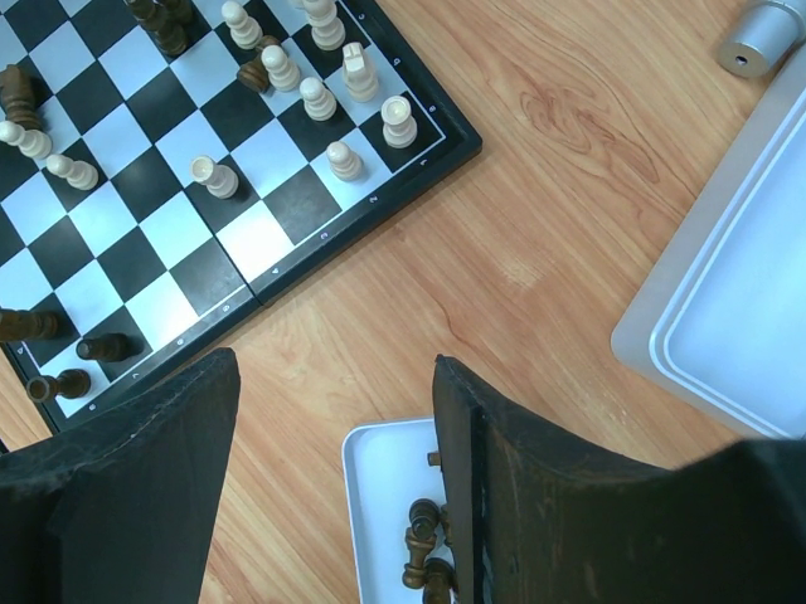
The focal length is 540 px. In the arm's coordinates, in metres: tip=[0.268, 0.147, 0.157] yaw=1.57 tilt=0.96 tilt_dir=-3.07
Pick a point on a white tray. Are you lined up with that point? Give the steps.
White tray: at (392, 477)
Going straight down, the gripper lands at: (378, 351)
Gap right in the image ≈ 0.007 m
Gap up in the image ≈ -0.067 m
Image right, in the arm's axes = (cos(yaw), sin(yaw)) = (cos(1.57), sin(1.57)) = (0.001, 1.000)
Image up, in the arm's axes = (-sin(yaw), cos(yaw)) = (-1.000, 0.001)
Move = gap right × image right + gap up × image up = 0.007 × (0.001, 1.000) + (-0.067) × (-1.000, 0.001) = (0.067, 0.007) m
Goal = tip + move = (0.268, 0.147) + (0.067, 0.007) = (0.335, 0.154) m
Length of the move = √(0.067² + 0.007²) = 0.067 m
Lined up (within 0.02 m)? 0.067 ≥ 0.02, so no
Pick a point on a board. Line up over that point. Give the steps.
Board: at (154, 261)
Going straight down, the gripper lands at: (378, 351)
Gap right in the image ≈ -0.121 m
Gap up in the image ≈ 0.051 m
Image right, in the arm's axes = (cos(yaw), sin(yaw)) = (cos(1.57), sin(1.57)) = (0.001, 1.000)
Image up, in the arm's axes = (-sin(yaw), cos(yaw)) = (-1.000, 0.001)
Move = gap right × image right + gap up × image up = -0.121 × (0.001, 1.000) + 0.051 × (-1.000, 0.001) = (-0.051, -0.121) m
Goal = tip + move = (0.268, 0.147) + (-0.051, -0.121) = (0.217, 0.026) m
Length of the move = √((-0.051)² + (-0.121)²) = 0.131 m
Lined up before the move (within 0.02 m)? 0.131 ≥ 0.02, so no
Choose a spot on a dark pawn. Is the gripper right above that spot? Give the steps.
Dark pawn: at (68, 386)
Going straight down, the gripper lands at: (378, 351)
Gap right in the image ≈ -0.164 m
Gap up in the image ≈ -0.017 m
Image right, in the arm's axes = (cos(yaw), sin(yaw)) = (cos(1.57), sin(1.57)) = (0.001, 1.000)
Image up, in the arm's axes = (-sin(yaw), cos(yaw)) = (-1.000, 0.001)
Move = gap right × image right + gap up × image up = -0.164 × (0.001, 1.000) + (-0.017) × (-1.000, 0.001) = (0.017, -0.164) m
Goal = tip + move = (0.268, 0.147) + (0.017, -0.164) = (0.285, -0.017) m
Length of the move = √(0.017² + (-0.164)²) = 0.165 m
Lined up (within 0.02 m)? 0.165 ≥ 0.02, so no
